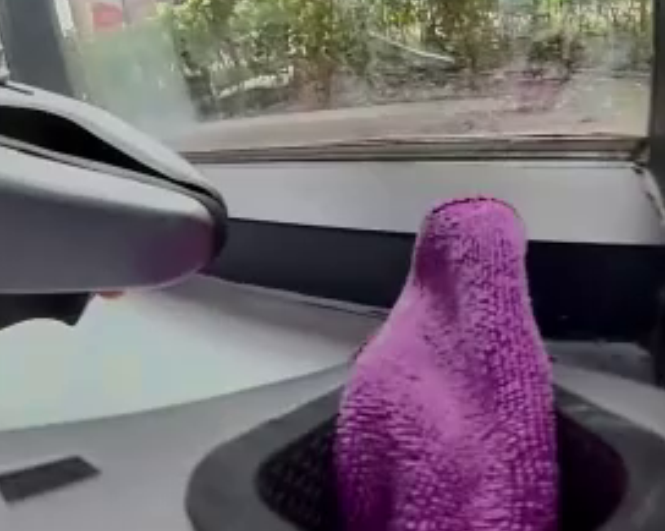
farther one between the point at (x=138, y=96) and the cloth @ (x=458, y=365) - the point at (x=138, y=96)
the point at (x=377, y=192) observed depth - 17.9 cm
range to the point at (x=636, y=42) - 11.0 cm
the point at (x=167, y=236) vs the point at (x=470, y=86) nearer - the point at (x=167, y=236)
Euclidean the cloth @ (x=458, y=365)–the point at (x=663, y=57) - 13.5 cm
